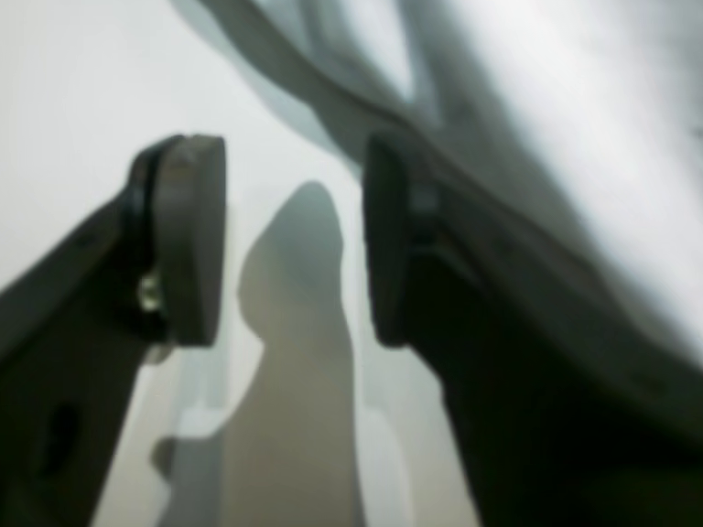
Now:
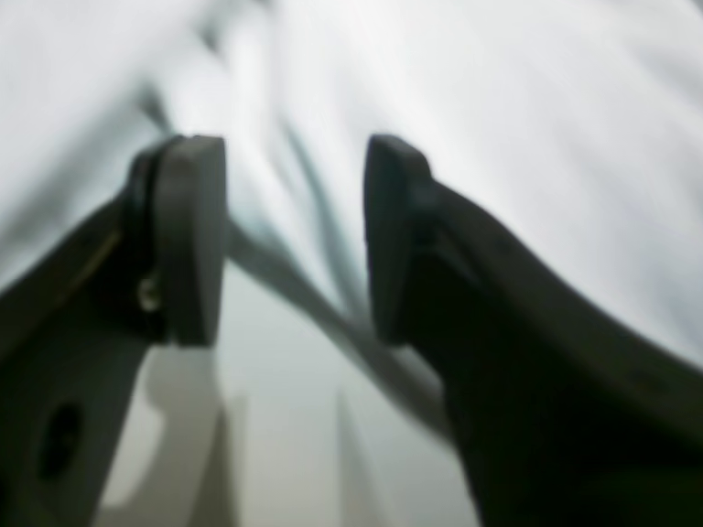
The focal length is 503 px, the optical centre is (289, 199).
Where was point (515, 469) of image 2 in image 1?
on the gripper
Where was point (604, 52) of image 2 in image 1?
out of view
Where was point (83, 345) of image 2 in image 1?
on the gripper
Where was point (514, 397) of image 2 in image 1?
on the gripper
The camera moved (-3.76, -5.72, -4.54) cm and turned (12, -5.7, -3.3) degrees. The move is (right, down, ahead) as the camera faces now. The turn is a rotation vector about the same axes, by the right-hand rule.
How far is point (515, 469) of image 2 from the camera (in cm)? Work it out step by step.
Match in image 1: it moves with the camera, so can't triangulate
Depth ≈ 6.5 cm
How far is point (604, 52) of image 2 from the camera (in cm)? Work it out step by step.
Match in image 1: out of view, so can't triangulate
Depth ≈ 20.2 cm
